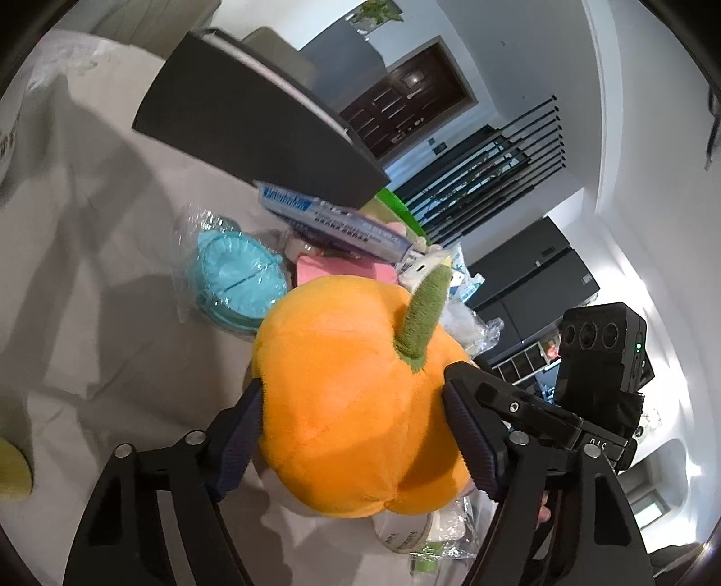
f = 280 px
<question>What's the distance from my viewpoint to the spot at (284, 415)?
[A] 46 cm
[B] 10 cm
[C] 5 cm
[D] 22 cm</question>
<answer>B</answer>
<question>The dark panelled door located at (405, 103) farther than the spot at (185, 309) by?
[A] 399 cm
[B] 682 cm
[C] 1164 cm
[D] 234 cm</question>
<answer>D</answer>
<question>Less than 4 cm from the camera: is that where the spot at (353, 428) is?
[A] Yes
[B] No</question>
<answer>B</answer>
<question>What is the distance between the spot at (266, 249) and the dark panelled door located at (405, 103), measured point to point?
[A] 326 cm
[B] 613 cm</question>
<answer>A</answer>
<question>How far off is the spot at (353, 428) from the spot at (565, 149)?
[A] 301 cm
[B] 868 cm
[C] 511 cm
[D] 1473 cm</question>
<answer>A</answer>
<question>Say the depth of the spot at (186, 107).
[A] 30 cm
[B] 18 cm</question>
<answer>B</answer>
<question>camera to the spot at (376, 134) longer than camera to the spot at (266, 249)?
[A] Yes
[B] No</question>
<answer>A</answer>
